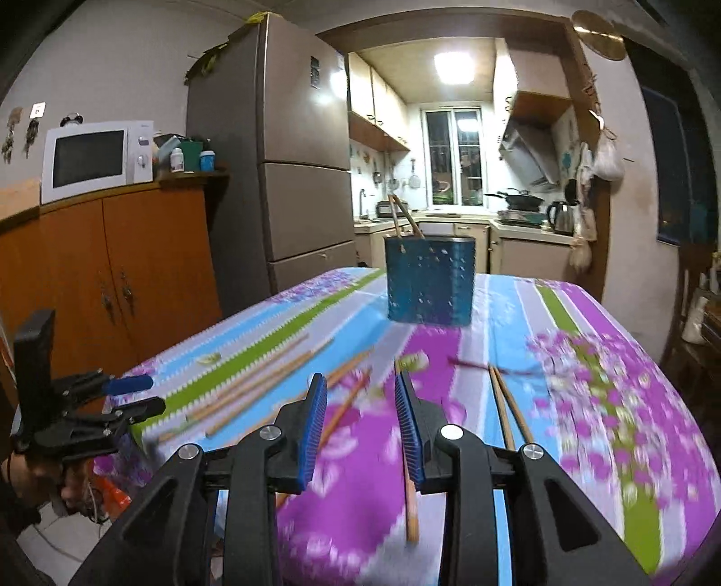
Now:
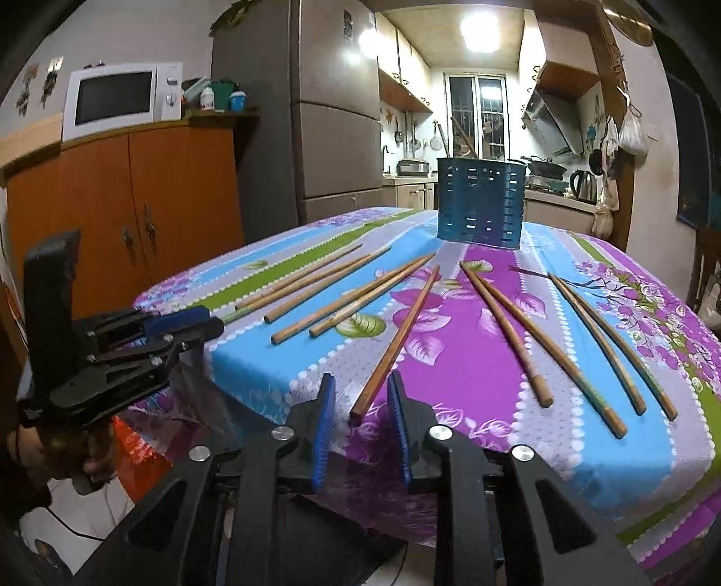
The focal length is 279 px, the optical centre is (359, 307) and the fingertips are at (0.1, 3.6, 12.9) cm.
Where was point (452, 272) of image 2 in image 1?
[382, 376]
